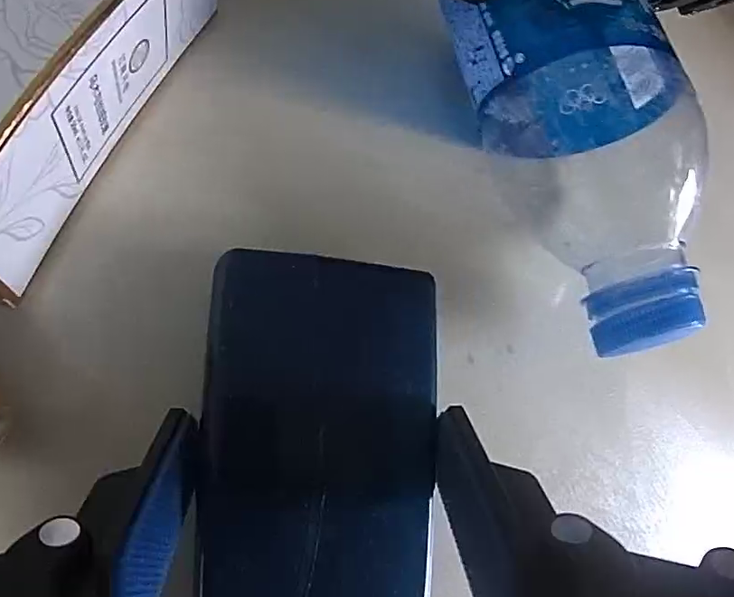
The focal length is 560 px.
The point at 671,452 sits 160 mm from the camera.
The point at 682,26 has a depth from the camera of 241 mm.
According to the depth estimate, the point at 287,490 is 105 mm from the camera.
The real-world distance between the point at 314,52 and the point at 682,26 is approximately 217 mm.
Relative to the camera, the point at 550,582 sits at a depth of 73 mm.
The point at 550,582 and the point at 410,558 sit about 41 mm from each other.
